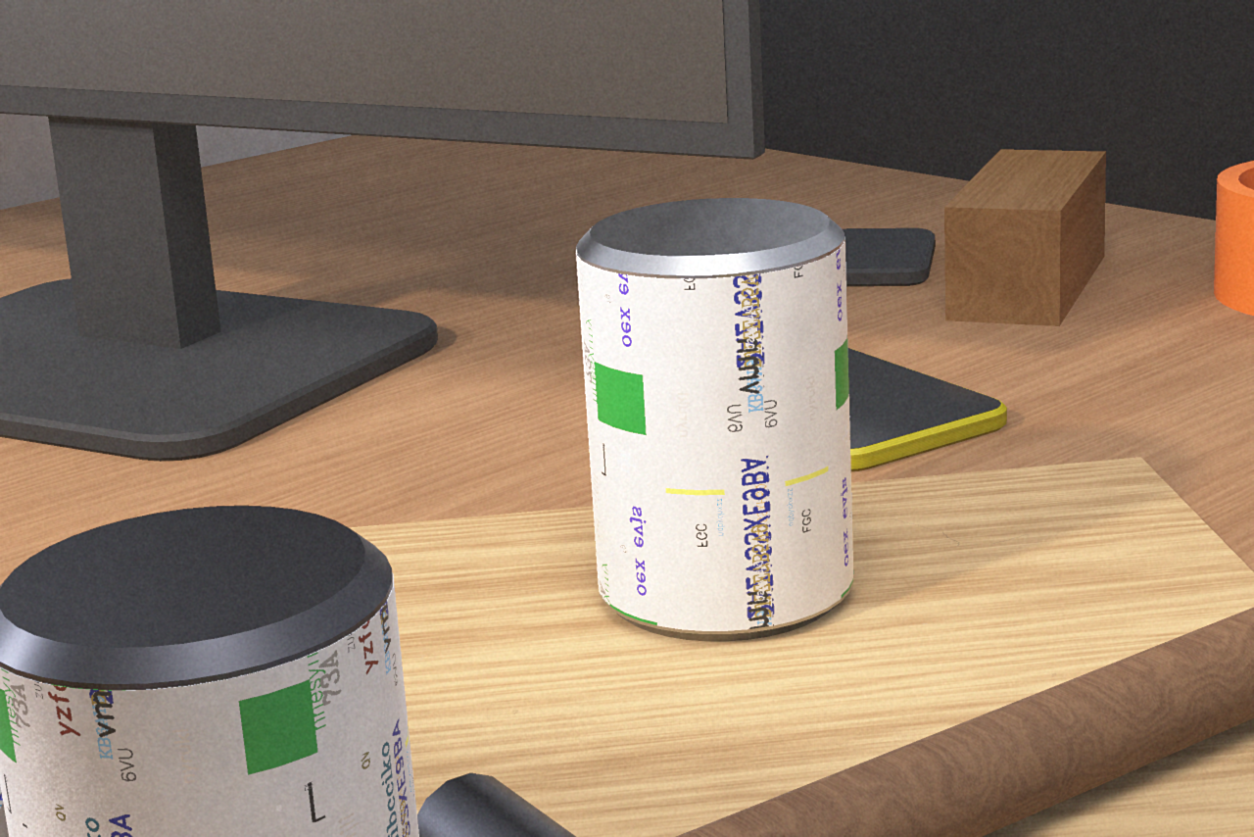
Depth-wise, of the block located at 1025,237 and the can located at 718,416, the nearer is the can.
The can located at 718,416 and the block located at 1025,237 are 325 millimeters apart.
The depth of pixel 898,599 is 621 millimeters.
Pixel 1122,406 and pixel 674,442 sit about 253 millimeters from each other.
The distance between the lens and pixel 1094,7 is 1036 millimeters.
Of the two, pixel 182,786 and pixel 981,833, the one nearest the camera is pixel 182,786.
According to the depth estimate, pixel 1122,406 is 773 millimeters from the camera.
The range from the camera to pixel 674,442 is 580 millimeters.
